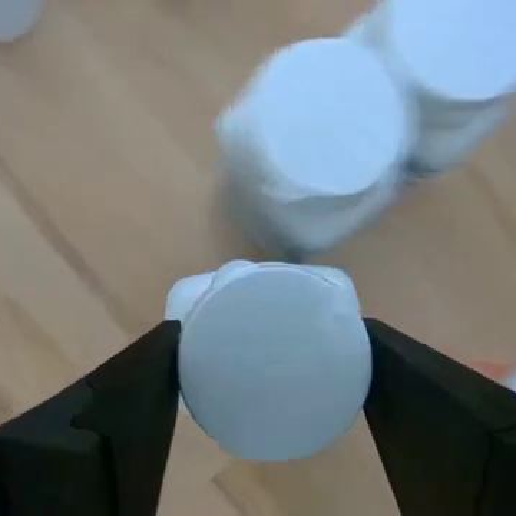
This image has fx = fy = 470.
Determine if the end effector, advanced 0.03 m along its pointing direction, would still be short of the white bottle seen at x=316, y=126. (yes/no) No.
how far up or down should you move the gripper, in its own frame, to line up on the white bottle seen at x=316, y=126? 0.048 m up.
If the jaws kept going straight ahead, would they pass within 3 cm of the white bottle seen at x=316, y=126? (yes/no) No.
